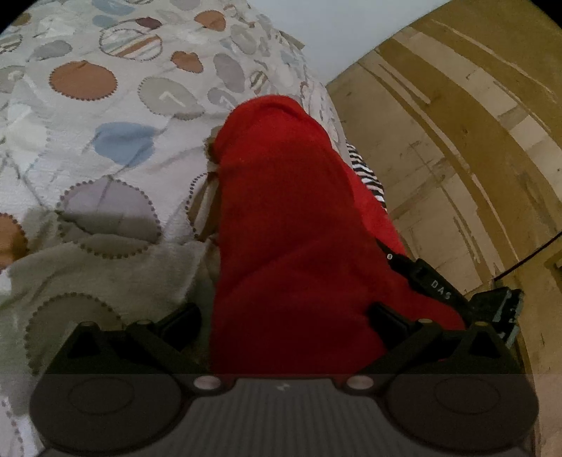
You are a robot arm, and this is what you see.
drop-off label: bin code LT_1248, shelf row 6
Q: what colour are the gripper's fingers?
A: black
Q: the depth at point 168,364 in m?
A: 0.068 meters
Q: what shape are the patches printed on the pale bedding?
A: they're round, like circles or dots.
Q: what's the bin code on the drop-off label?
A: LT_1248
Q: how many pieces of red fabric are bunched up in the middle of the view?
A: there's one bunched-up piece.
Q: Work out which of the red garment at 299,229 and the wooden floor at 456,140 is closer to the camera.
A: the red garment
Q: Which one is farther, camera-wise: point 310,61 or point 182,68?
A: point 310,61
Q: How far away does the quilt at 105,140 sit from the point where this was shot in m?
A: 0.131 meters
